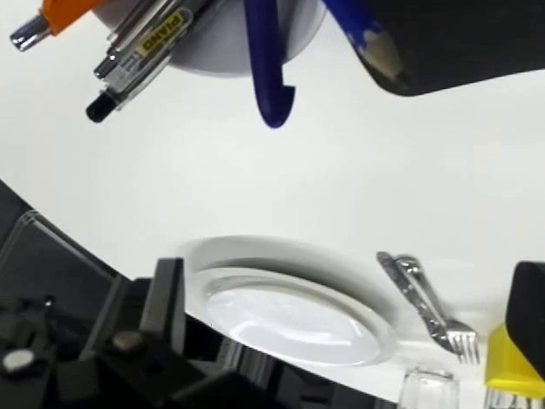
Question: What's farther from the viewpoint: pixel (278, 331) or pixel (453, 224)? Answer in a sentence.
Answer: Pixel (278, 331) is deeper.

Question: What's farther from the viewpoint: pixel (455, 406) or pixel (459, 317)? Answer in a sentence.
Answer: Pixel (455, 406) is deeper.

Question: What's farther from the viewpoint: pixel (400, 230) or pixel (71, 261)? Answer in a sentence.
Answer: Pixel (71, 261) is deeper.

